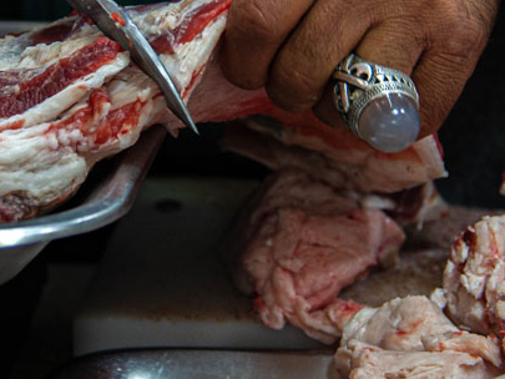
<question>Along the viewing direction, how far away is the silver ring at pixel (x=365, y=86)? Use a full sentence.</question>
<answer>Seen from the camera, the silver ring at pixel (x=365, y=86) lies at a depth of 704 mm.</answer>
